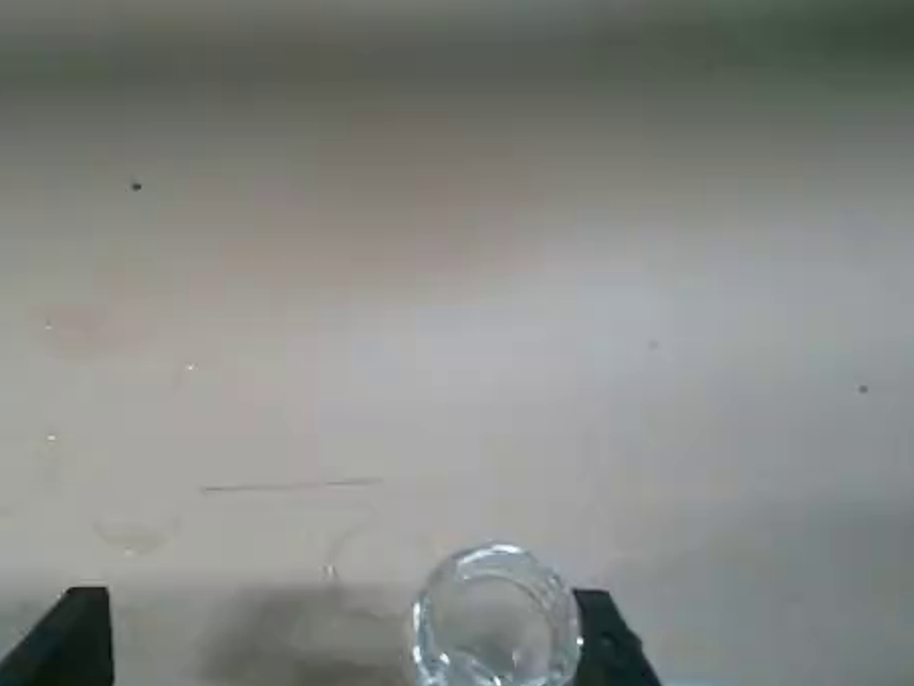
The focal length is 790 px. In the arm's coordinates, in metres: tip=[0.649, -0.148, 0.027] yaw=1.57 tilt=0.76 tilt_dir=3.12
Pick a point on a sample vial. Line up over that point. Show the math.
Sample vial: pixel (489, 660)
Going straight down, the gripper lands at: (349, 638)
Error right in the picture ≈ 0.026 m
Error up in the picture ≈ -0.016 m
Picture right, in the arm's axes = (cos(yaw), sin(yaw)) = (cos(1.57), sin(1.57)) = (0.001, 1.000)
Picture up, in the arm's axes = (-sin(yaw), cos(yaw)) = (-1.000, 0.001)
Move = error right × picture right + error up × picture up = 0.026 × (0.001, 1.000) + (-0.016) × (-1.000, 0.001) = (0.016, 0.026) m
New position = tip + move = (0.649, -0.148) + (0.016, 0.026) = (0.665, -0.122) m
Distance to move = √(0.016² + 0.026²) = 0.031 m
Lined up already (within 0.02 m)? 0.031 ≥ 0.02, so no
